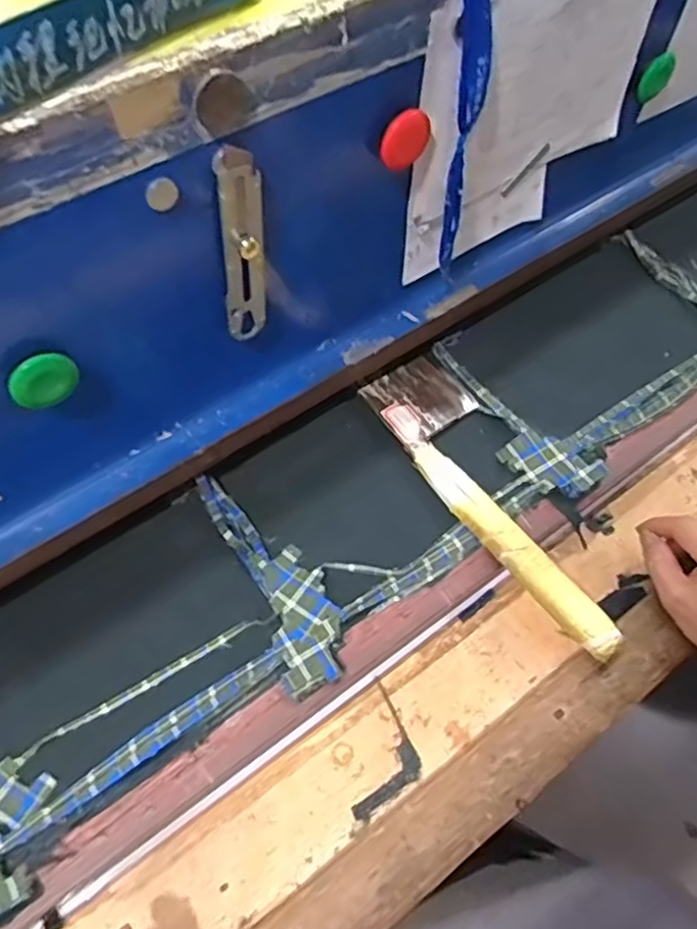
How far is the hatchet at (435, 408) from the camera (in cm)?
55.8
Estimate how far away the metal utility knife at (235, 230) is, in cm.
42.0
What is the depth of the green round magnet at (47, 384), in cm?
39.1
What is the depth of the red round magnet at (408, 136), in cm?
43.6
